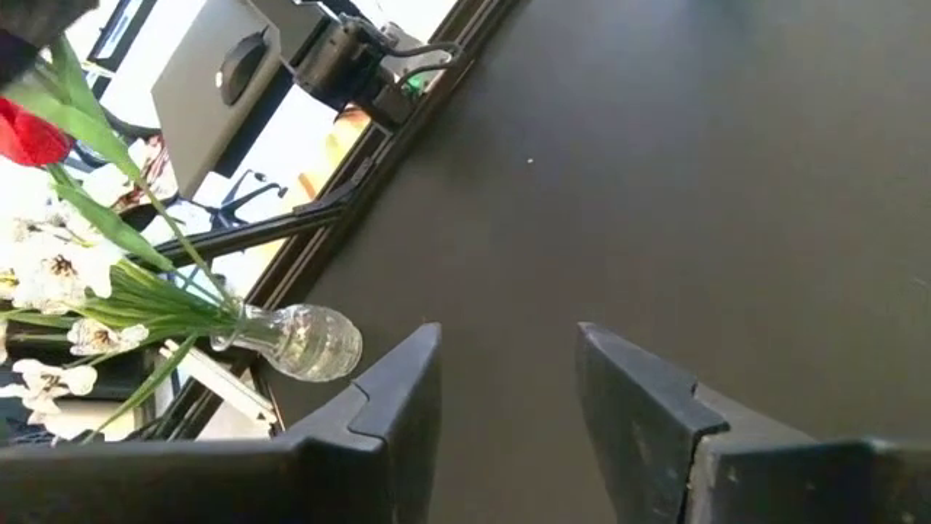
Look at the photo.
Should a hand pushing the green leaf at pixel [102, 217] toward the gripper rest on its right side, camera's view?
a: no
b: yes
a: no
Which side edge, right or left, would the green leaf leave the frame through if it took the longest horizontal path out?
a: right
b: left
a: right
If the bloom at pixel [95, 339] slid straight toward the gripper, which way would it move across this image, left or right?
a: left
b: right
b: right
